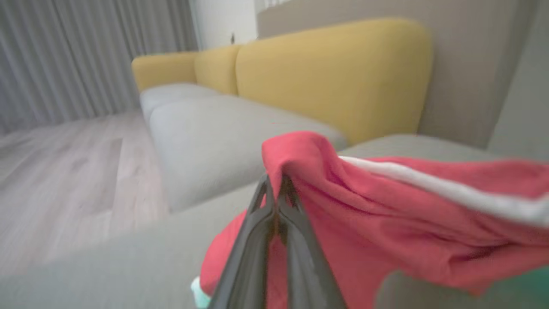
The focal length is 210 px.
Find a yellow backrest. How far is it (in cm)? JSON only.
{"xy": [344, 73], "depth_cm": 70.1}
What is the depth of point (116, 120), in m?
2.46
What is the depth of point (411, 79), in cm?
66.2
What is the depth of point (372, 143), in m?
0.59
